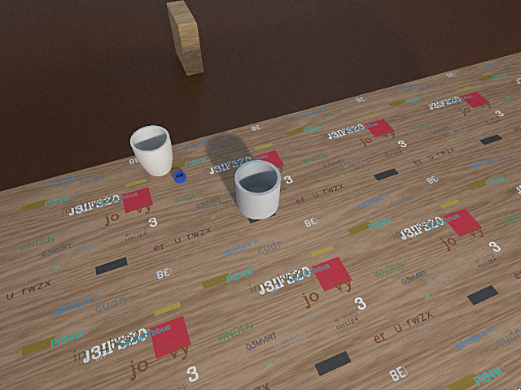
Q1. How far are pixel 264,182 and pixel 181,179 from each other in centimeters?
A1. 12.1

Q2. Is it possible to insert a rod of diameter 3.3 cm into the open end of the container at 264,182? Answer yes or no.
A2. yes

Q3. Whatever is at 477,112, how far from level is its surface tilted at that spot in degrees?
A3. 0

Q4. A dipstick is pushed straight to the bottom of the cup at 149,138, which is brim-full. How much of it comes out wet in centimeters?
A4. 5.3

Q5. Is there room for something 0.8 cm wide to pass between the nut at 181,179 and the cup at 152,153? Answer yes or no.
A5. yes

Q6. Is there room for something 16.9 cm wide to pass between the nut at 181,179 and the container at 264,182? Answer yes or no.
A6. no

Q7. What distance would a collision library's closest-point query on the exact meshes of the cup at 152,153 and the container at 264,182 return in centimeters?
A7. 10.7

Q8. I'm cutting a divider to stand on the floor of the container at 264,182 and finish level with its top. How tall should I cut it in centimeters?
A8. 5.1

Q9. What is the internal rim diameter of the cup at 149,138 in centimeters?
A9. 4.7

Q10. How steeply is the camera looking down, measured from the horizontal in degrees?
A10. 53

